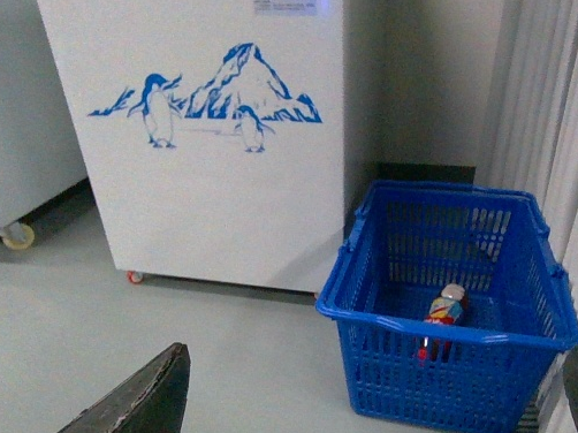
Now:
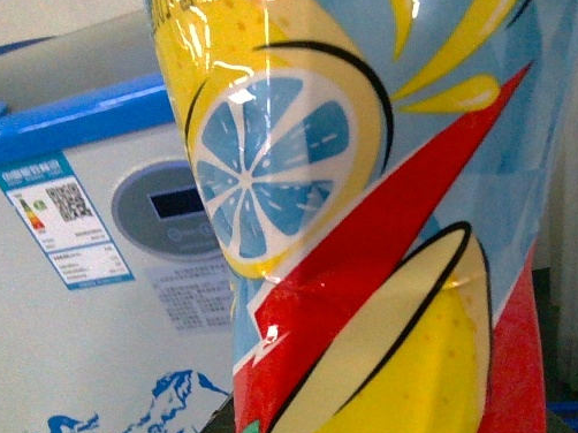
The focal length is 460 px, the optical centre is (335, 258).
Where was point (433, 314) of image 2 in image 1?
out of view
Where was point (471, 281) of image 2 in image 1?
out of view
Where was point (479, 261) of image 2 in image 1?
out of view
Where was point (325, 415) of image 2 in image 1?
out of view
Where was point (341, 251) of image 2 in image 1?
out of view
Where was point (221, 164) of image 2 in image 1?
out of view
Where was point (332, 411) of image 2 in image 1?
out of view
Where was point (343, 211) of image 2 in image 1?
out of view
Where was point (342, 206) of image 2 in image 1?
out of view
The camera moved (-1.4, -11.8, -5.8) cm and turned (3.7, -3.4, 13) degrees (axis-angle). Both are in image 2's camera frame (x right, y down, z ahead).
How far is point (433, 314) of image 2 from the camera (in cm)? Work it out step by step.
Same point in image 1: out of view, so can't triangulate
Depth ≈ 6.0 cm
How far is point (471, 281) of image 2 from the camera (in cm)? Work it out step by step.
Same point in image 1: out of view, so can't triangulate
Depth ≈ 6.1 cm
